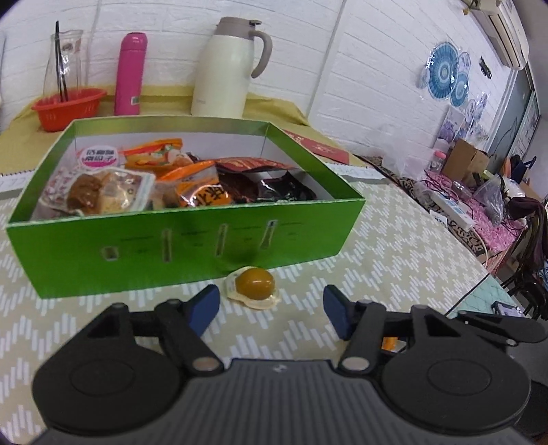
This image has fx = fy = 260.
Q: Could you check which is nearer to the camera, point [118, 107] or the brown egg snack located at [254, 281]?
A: brown egg snack located at [254, 281]
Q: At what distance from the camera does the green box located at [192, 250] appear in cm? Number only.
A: 16.3
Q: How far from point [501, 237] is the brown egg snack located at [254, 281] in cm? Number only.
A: 118.5
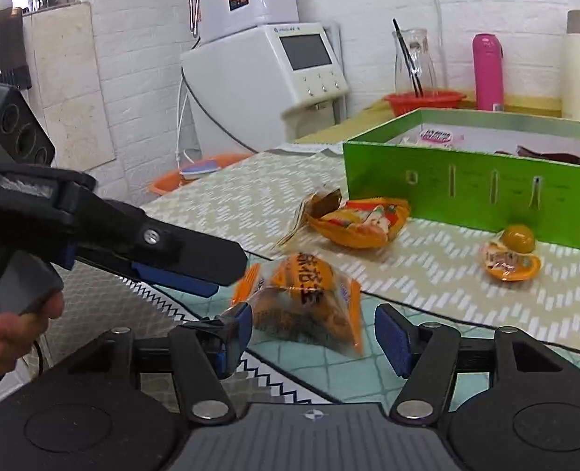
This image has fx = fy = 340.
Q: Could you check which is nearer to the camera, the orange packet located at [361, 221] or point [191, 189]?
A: orange packet located at [361, 221]
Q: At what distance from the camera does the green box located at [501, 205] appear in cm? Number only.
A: 24.5
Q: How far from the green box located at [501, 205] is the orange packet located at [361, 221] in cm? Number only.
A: 11.8
